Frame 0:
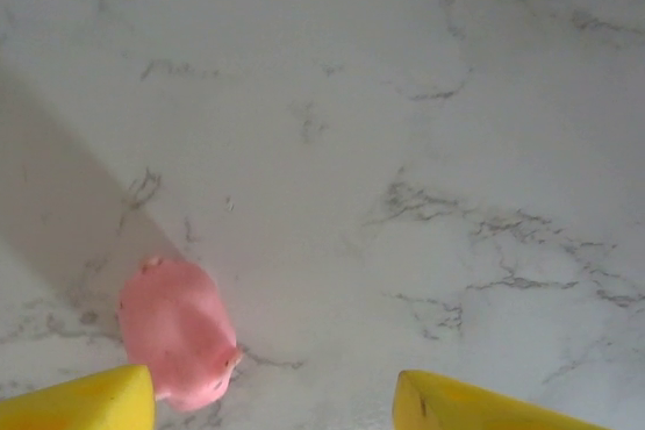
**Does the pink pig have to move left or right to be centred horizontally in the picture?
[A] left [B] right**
B

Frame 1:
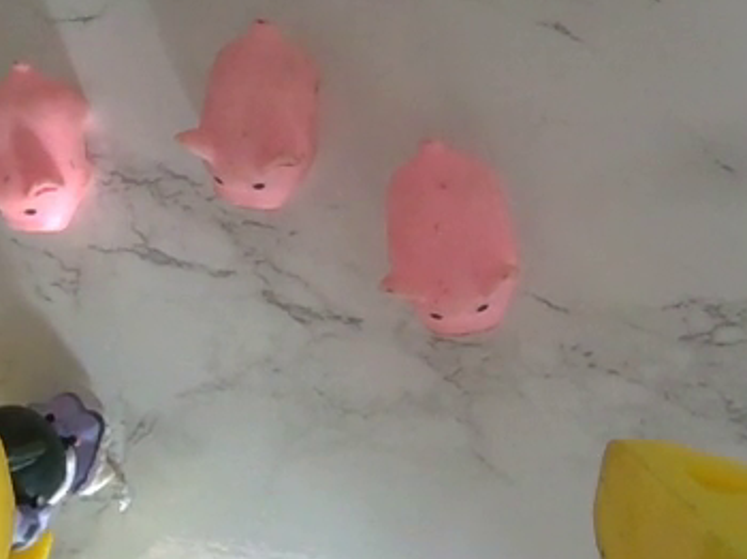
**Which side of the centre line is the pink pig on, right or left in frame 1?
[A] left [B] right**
A

